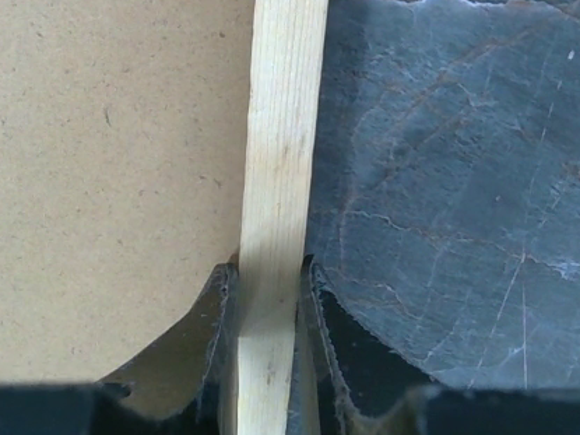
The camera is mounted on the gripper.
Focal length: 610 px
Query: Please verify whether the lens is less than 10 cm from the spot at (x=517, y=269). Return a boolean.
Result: false
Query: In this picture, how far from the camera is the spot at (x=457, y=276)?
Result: About 16.1 cm from the camera.
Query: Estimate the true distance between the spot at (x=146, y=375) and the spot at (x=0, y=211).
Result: 9.3 cm
